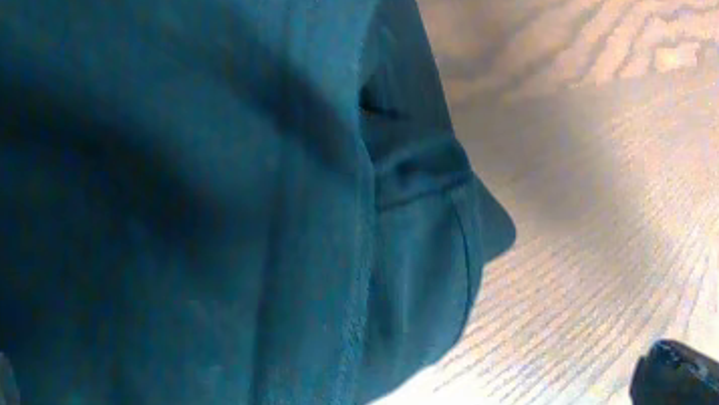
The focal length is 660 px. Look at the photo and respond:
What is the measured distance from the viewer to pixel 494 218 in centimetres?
25.0

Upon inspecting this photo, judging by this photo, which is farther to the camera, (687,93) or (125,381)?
(687,93)

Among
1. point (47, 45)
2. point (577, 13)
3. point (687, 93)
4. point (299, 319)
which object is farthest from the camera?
point (687, 93)

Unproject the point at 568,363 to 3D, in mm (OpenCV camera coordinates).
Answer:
(102, 78, 331)

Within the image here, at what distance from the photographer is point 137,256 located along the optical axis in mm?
125

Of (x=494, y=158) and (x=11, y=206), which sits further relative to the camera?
(x=494, y=158)

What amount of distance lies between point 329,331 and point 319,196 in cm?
3.0

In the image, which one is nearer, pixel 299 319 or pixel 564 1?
pixel 299 319

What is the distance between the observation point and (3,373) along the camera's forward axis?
0.094m

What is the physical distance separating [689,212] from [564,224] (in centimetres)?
18.9

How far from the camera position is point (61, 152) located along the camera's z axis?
118mm

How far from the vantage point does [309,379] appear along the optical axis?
143 millimetres

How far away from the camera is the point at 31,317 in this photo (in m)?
0.119

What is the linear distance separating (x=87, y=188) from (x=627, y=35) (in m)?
0.417

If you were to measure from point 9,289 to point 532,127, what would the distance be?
272mm

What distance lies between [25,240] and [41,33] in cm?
3.8

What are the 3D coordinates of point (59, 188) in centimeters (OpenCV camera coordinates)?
(-5.6, -0.3, 11.9)

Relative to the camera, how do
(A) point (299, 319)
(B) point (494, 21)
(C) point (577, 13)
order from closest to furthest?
(A) point (299, 319) → (B) point (494, 21) → (C) point (577, 13)

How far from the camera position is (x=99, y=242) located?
0.401ft

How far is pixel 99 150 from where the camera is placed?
0.120 m

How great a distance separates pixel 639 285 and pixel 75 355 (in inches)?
14.02

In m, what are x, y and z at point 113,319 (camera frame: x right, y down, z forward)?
(-0.047, 0.022, 0.124)

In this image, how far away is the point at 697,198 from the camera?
50.2cm
